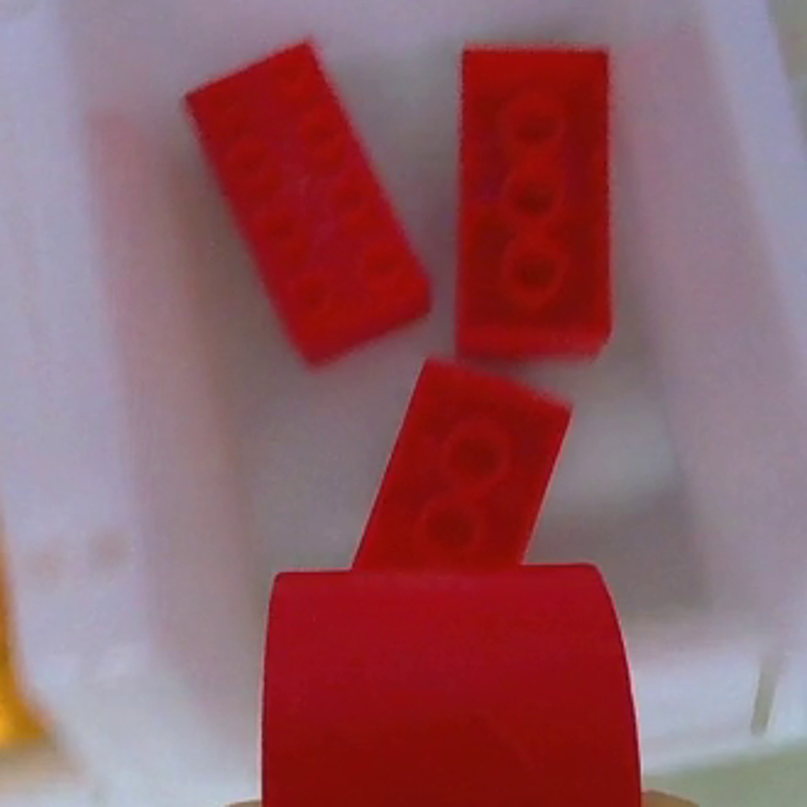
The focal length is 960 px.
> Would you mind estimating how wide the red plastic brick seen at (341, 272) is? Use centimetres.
Approx. 3 centimetres
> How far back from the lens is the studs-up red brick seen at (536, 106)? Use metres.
Approx. 0.20 metres
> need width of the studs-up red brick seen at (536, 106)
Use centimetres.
Approx. 3 centimetres
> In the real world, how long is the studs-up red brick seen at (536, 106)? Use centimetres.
Approx. 7 centimetres
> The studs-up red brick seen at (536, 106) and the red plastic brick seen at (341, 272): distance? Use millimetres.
Approx. 55 millimetres
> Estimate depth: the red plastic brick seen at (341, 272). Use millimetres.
Approx. 201 millimetres
